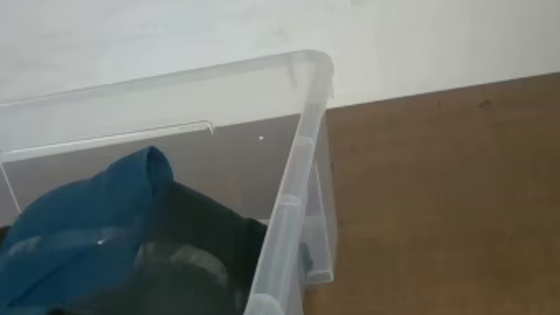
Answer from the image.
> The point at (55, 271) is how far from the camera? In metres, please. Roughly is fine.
Approximately 0.33 m.
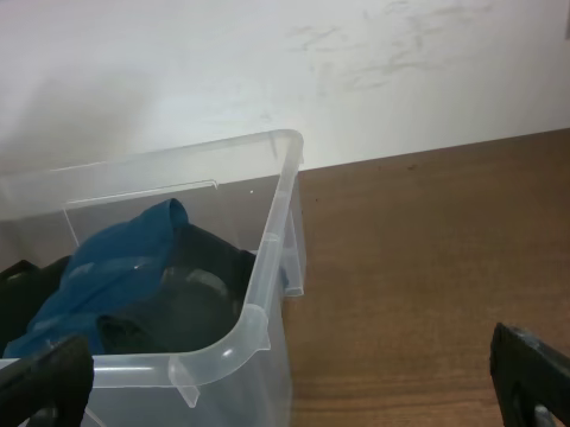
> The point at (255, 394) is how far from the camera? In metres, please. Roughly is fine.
Approximately 0.20 m.
